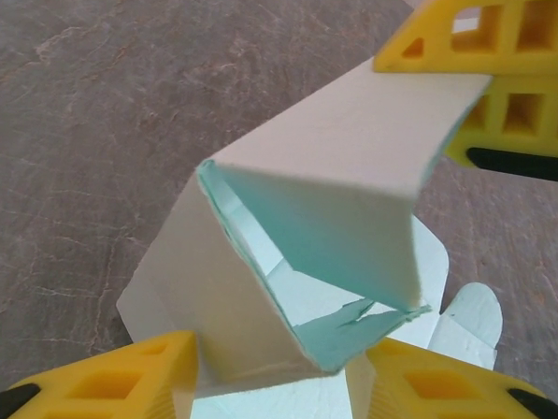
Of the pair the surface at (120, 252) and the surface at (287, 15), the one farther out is the surface at (287, 15).
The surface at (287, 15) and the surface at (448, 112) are 326 mm apart.
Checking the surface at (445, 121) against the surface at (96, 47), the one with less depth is the surface at (445, 121).
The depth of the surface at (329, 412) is 176 mm.
